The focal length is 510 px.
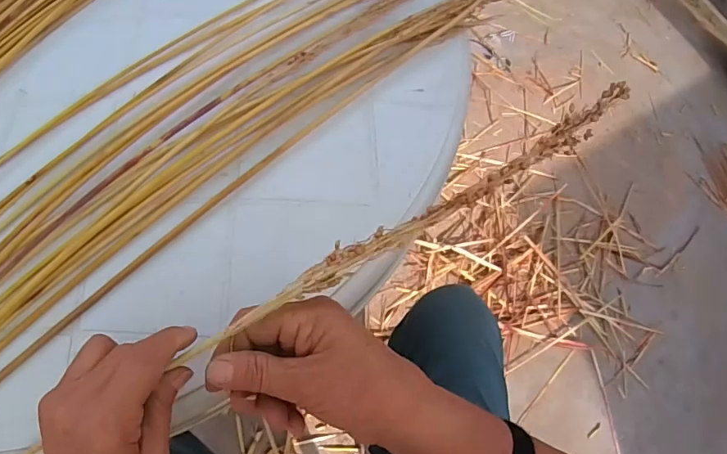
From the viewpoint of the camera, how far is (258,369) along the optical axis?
241mm

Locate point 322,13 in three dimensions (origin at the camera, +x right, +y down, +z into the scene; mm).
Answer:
(-27, -194, 428)

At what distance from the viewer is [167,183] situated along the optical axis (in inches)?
12.88

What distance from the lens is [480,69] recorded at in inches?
58.15

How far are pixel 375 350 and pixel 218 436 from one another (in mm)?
760

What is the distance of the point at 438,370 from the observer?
0.533 meters

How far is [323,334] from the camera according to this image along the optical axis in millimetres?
243

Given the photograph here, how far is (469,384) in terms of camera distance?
521 millimetres

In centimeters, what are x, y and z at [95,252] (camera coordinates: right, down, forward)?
(-17.6, 1.2, 30.1)

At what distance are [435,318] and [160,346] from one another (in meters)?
0.408

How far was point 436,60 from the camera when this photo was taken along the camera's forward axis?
0.429 metres

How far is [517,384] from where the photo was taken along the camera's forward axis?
3.413 feet

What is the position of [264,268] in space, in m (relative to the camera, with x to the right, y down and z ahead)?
(-0.065, 0.027, 0.326)

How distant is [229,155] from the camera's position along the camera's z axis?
1.139 feet
